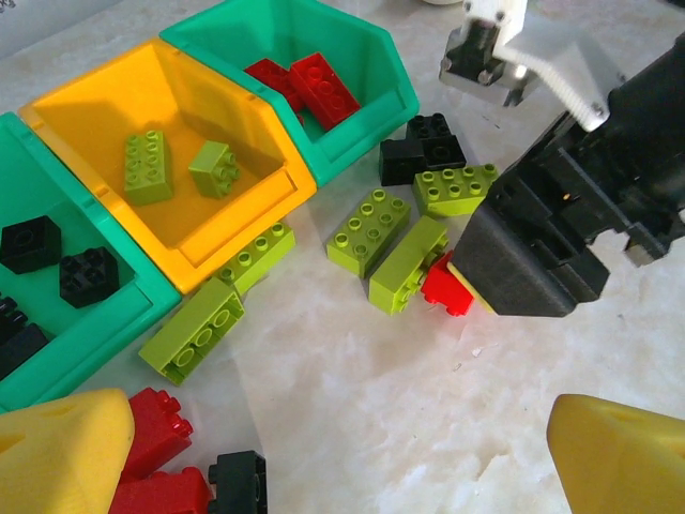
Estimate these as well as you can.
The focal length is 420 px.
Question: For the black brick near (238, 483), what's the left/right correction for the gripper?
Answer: 1.9 inches to the left or so.

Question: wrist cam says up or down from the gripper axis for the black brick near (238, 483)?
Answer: The gripper should go down.

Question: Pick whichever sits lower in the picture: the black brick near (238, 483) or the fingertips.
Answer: The black brick near (238, 483) is lower in the picture.

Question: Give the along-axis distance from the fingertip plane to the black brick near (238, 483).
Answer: I'd say 2.6 inches.

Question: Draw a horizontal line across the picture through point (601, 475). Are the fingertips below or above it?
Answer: The fingertips appear above point (601, 475) in the picture.

